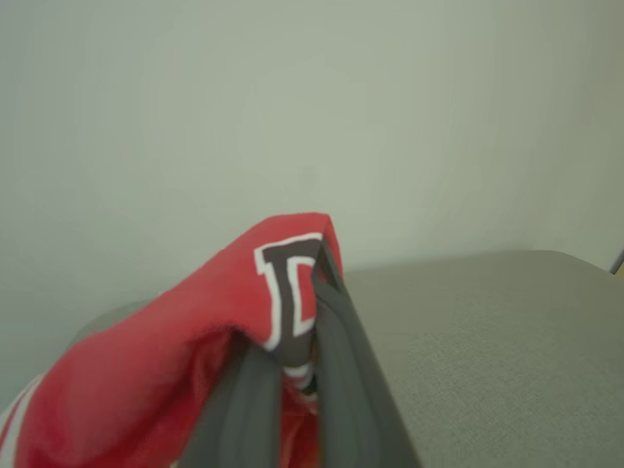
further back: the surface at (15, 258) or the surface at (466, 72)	the surface at (466, 72)
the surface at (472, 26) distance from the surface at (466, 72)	5.7 centimeters
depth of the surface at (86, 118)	29.4 centimeters
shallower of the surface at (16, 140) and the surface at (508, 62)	the surface at (16, 140)
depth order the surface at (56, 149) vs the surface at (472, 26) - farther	the surface at (472, 26)
